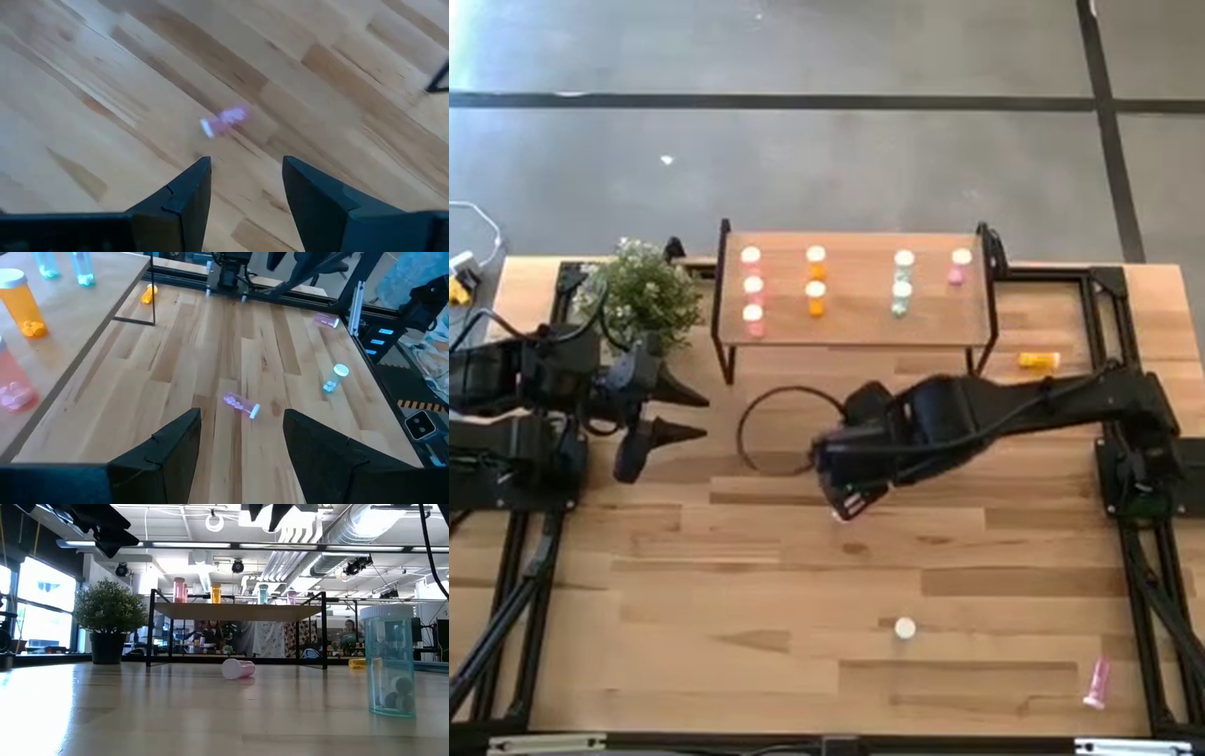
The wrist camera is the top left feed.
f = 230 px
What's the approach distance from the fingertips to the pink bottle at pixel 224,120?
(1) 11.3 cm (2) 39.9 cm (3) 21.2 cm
(3) 21.2 cm
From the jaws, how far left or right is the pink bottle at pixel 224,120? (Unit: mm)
16 mm left
